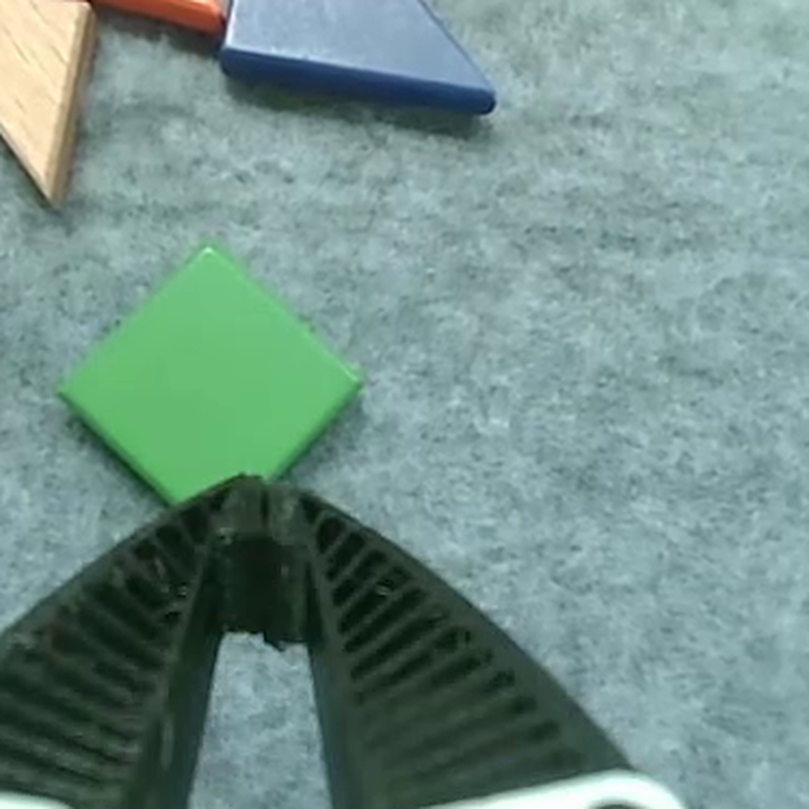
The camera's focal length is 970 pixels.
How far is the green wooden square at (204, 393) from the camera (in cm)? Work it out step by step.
True span ≈ 3.5 cm
Edges: (132, 470), (284, 308)
Span in pixels = √((284 - 132)² + (470 - 308)²) = 222 px
Depth = focal length × true span / span in pixels = 970 × 3.5 / 222 = 15.3 cm
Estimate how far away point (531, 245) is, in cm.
17.3
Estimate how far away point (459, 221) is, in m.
0.17
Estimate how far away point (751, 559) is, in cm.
16.7
